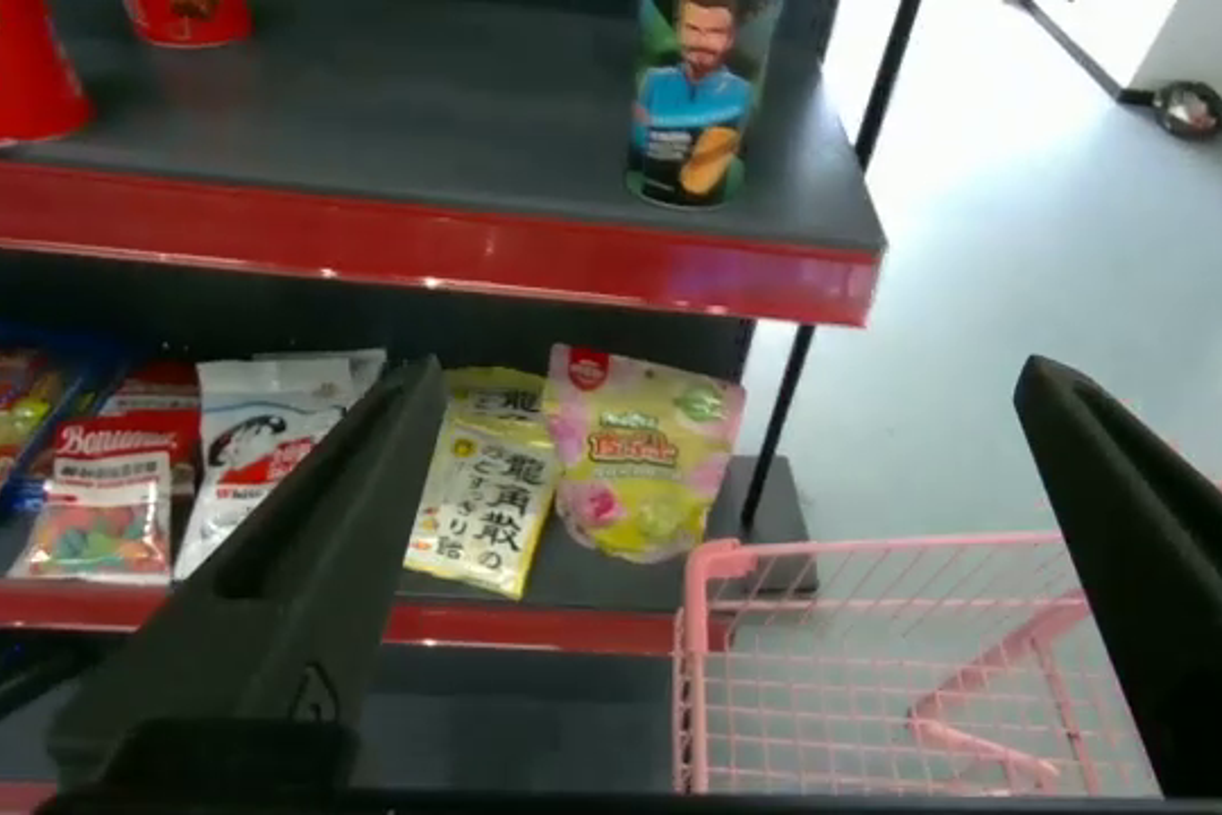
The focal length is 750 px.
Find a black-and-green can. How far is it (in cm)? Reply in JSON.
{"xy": [704, 35], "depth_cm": 33.7}
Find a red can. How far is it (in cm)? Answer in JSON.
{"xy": [16, 93], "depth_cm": 34.5}
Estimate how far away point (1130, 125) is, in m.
3.121
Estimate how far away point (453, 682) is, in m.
1.002
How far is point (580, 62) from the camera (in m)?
0.530
